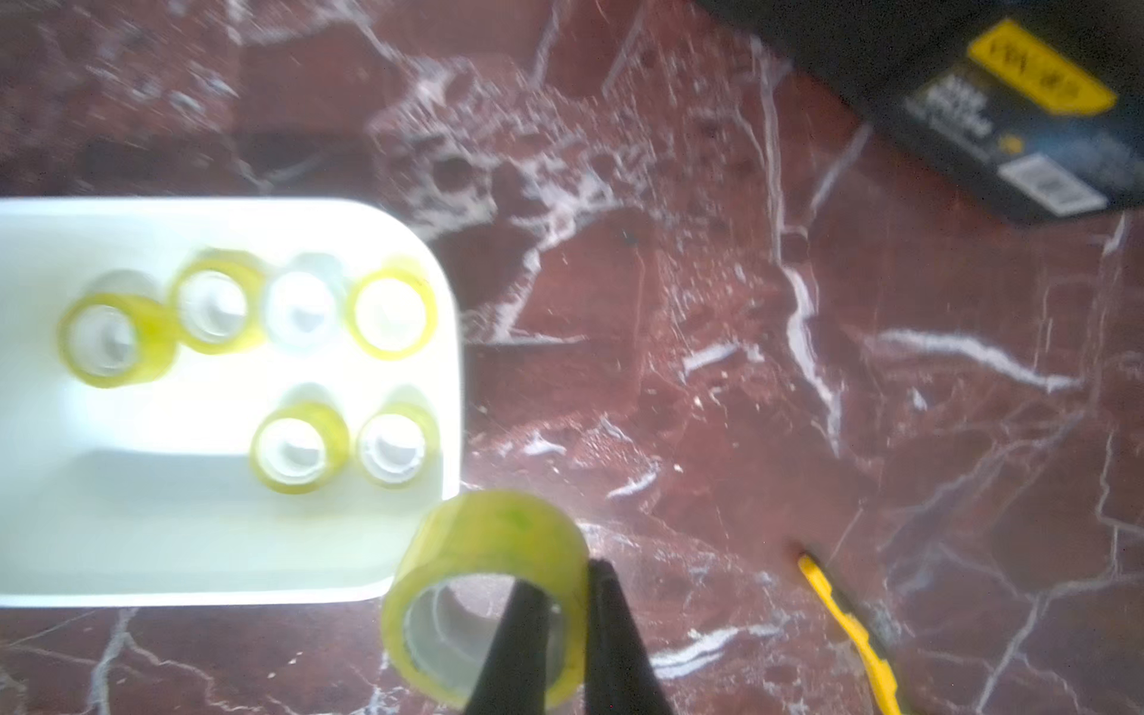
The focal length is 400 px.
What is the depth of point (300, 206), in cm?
17.2
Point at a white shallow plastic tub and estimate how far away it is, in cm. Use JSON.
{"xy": [140, 517], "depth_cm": 23.5}
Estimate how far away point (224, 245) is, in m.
0.222
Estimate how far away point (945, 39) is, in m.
0.172
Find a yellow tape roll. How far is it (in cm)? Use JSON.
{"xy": [117, 336], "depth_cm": 23.2}
